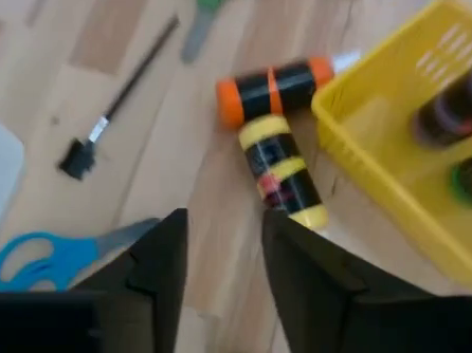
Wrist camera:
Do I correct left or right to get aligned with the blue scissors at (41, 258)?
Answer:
left
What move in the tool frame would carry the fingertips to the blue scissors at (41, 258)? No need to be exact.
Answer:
left by 12 cm, then down by 9 cm, then forward by 11 cm
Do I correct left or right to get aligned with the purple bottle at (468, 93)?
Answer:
right
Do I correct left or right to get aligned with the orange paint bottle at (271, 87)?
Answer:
right
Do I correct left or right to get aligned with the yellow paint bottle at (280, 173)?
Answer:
right
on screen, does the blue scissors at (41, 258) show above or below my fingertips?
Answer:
below
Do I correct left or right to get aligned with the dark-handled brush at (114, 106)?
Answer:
left
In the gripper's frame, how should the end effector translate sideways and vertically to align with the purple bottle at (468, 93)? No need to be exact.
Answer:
right by 14 cm, then up by 3 cm
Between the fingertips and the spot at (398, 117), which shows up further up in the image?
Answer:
the spot at (398, 117)
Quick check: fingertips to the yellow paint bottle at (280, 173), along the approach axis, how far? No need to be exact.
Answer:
10 cm
